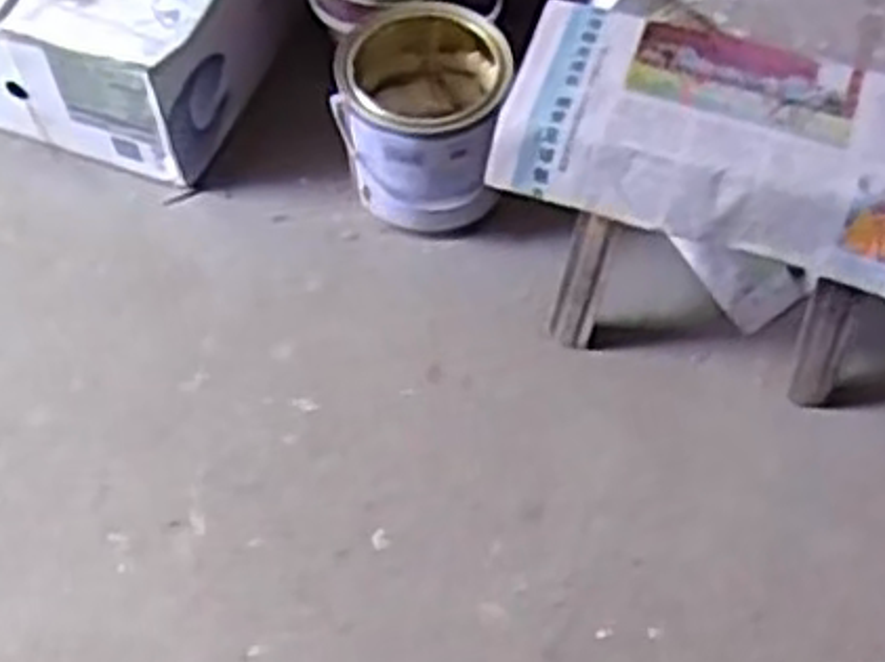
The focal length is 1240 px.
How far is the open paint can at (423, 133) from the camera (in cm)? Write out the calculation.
Opposite edges: (422, 1), (422, 236)
Actual size ~ 21.6 cm
Apparent size = 236 - 1 = 235 px
Distance = focal length * actual size / apparent size = 1240 * 21.6 / 235 = 114.0 cm
